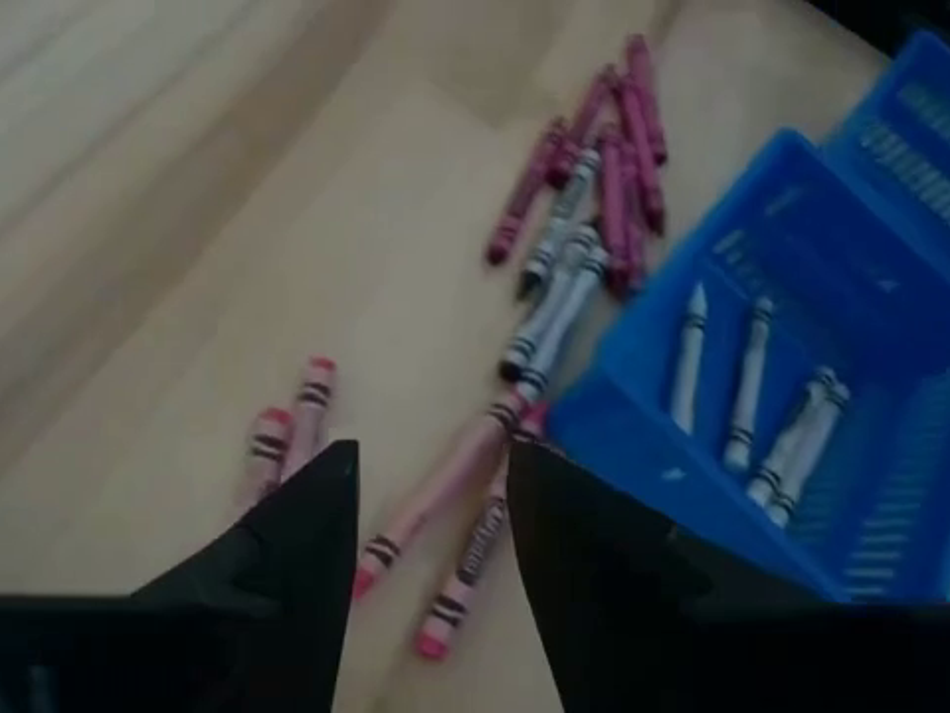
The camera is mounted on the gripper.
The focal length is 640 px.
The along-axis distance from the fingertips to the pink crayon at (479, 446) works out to 8.6cm.
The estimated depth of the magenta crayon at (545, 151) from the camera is 27.1cm.
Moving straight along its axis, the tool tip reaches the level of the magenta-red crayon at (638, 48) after 26.0cm.
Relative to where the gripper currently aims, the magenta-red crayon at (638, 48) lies 11.9cm right and 9.5cm up.
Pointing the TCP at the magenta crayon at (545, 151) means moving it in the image up.
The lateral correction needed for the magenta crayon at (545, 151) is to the right.
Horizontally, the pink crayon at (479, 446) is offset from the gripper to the right.
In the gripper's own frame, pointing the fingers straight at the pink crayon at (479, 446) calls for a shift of 2.1cm right and 3.9cm down.
